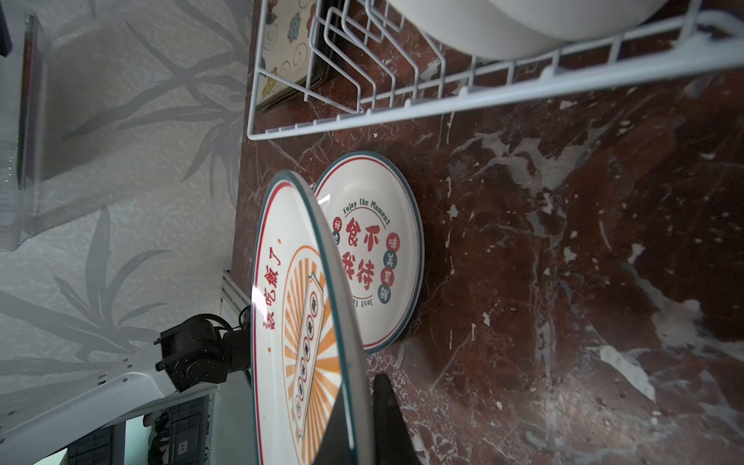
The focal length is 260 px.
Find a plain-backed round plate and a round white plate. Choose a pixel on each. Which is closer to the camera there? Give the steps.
Plain-backed round plate: pixel (469, 24), depth ≈ 10.4 cm
Round white plate: pixel (362, 191), depth ≈ 28.6 cm
Compare the depths: 10.4 < 28.6
Answer: plain-backed round plate
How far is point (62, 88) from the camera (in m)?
0.493
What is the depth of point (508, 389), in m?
0.183
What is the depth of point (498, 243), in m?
0.192
